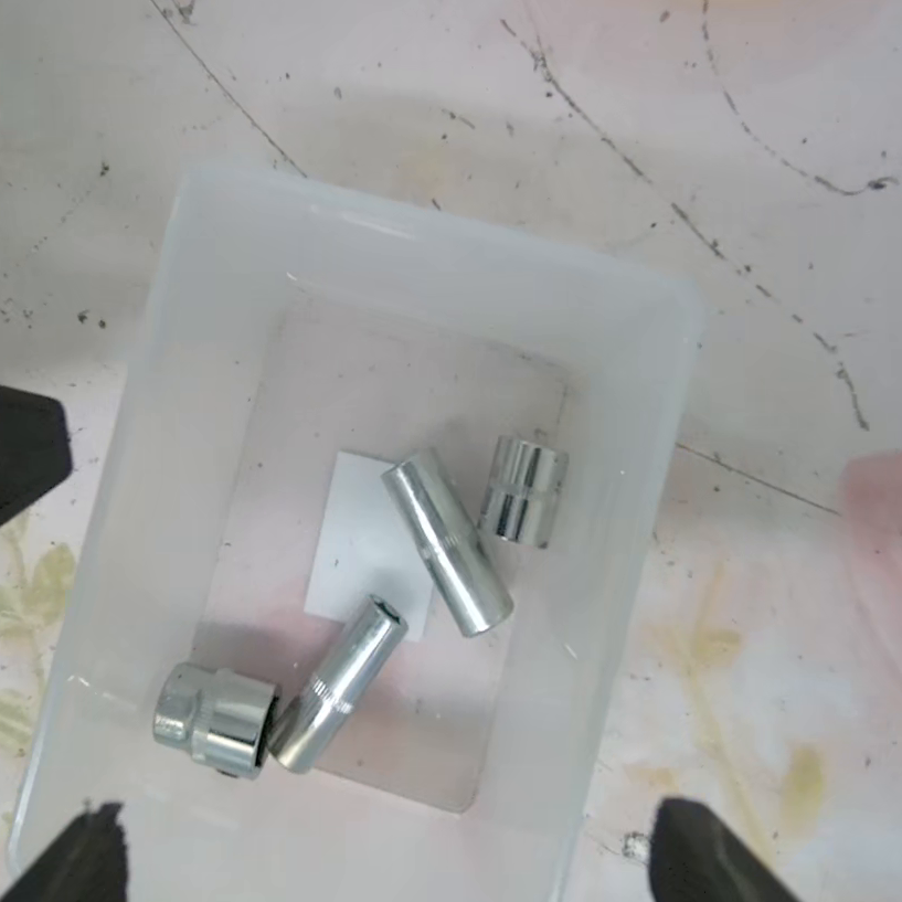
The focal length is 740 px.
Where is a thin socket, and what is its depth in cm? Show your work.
Pixel: (446, 538)
Edges: (407, 459), (491, 627)
Size in pixels = √((491 - 407)² + (627 - 459)²) = 188 px
Actual size ≈ 5.0 cm
Distance = focal length × actual size / size in pixels = 740 × 5.0 / 188 = 19.7 cm
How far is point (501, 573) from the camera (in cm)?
21.4
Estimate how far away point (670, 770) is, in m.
0.211
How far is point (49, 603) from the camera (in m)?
0.224
